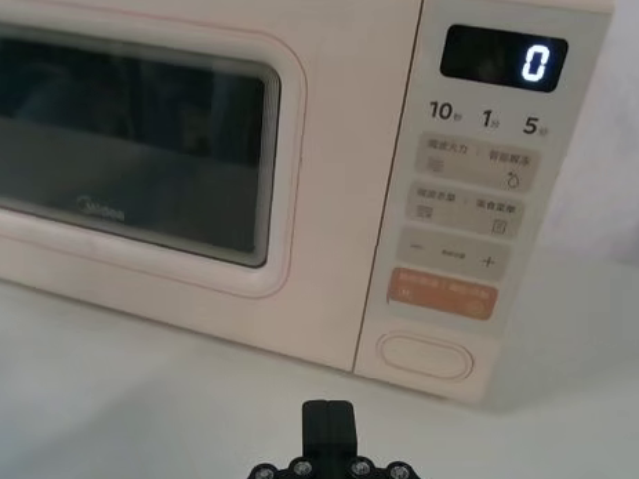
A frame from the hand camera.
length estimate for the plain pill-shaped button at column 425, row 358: 0.057 m
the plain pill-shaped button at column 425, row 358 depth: 0.328 m
